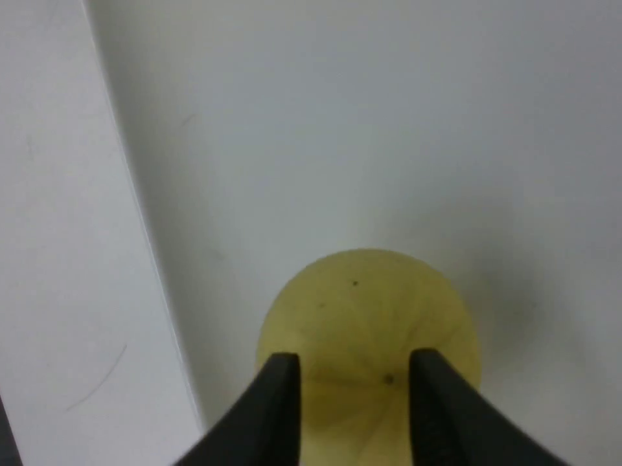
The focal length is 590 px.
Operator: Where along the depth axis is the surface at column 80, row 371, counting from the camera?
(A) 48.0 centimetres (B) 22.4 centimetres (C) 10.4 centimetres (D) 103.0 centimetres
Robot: B
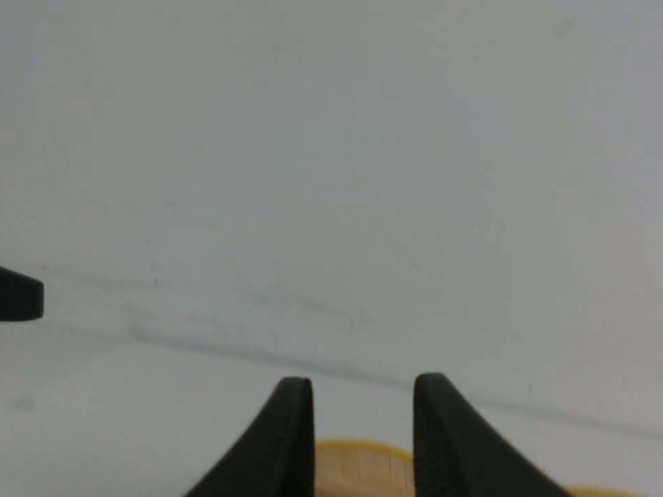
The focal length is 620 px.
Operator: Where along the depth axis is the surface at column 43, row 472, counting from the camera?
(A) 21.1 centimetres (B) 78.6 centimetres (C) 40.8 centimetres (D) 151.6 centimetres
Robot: B
